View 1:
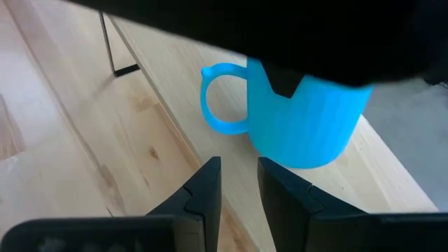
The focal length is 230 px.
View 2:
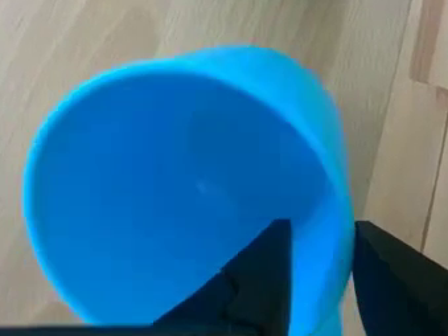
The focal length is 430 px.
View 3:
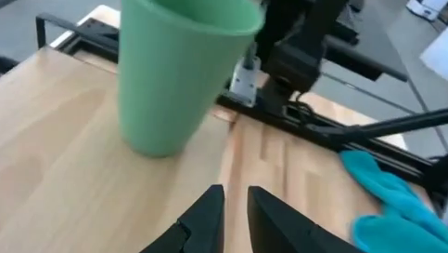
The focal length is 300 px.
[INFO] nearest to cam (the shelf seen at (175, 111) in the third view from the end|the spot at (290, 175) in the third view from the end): The spot at (290, 175) in the third view from the end
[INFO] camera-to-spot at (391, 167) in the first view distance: 25.2cm
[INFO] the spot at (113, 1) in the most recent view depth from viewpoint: 217.6cm
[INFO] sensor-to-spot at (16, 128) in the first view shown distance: 29.3cm
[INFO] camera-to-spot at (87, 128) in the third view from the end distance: 31.8cm
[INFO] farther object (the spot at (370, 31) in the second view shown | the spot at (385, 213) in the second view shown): The spot at (385, 213) in the second view shown
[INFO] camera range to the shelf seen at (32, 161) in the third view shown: 19.7cm
